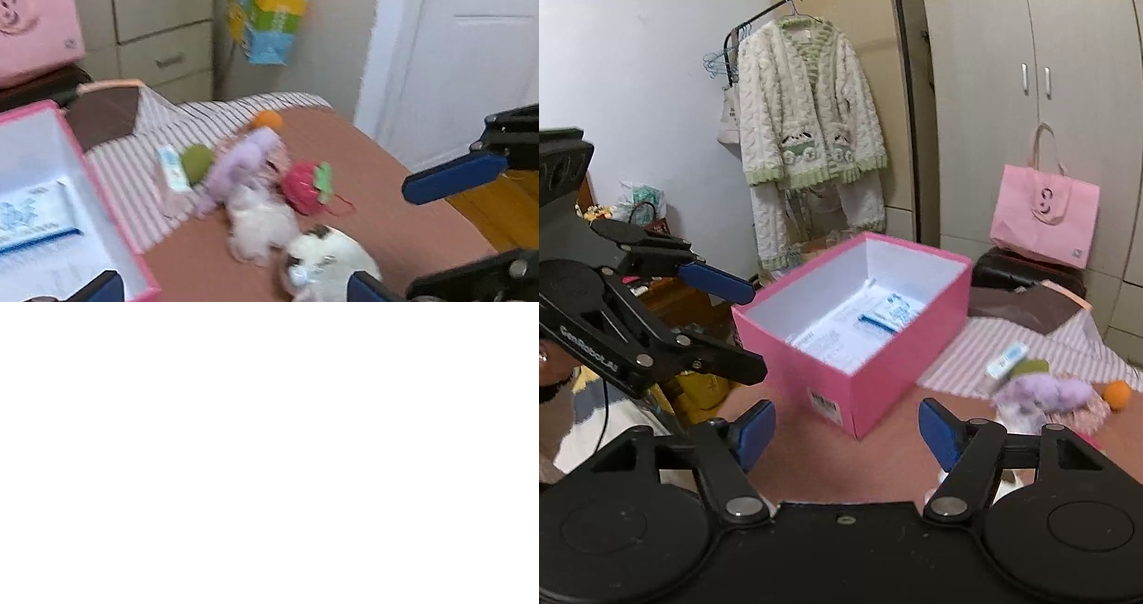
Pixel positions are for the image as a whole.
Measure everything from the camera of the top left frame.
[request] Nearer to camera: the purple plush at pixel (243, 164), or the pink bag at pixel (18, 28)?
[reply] I'd say the purple plush.
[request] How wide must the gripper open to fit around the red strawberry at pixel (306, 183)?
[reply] I'd say 60 mm.
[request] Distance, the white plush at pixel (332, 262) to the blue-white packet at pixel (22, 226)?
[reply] Close to 317 mm.
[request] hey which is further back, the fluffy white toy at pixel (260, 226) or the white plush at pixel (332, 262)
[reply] Looks like the fluffy white toy.
